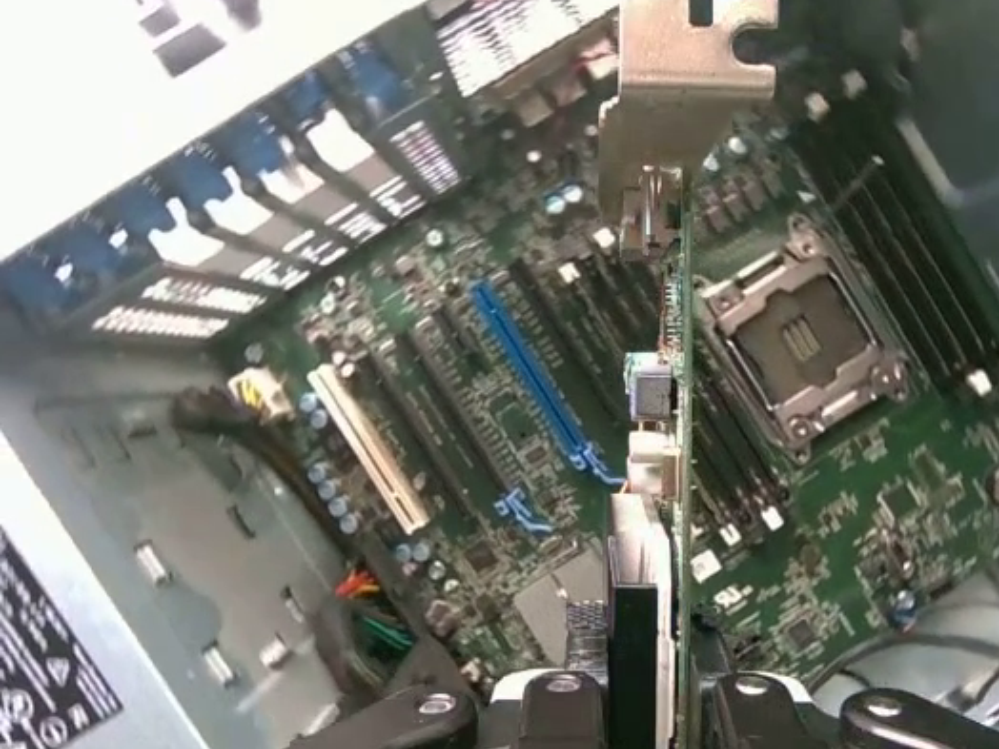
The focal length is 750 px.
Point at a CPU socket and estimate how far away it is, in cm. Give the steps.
Position in the image: (803, 338)
Edge pixels: (751, 263), (851, 413)
Apparent size = √((851 − 751)² + (413 − 263)²) = 180 px
Physical size ≈ 8.5 cm
Depth = focal length × physical size ÷ apparent size = 750 × 8.5 ÷ 180 = 35.4 cm
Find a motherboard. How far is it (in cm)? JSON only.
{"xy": [883, 443], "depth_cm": 35.9}
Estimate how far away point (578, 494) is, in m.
0.355
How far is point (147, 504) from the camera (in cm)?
24.8
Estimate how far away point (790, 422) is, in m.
0.351
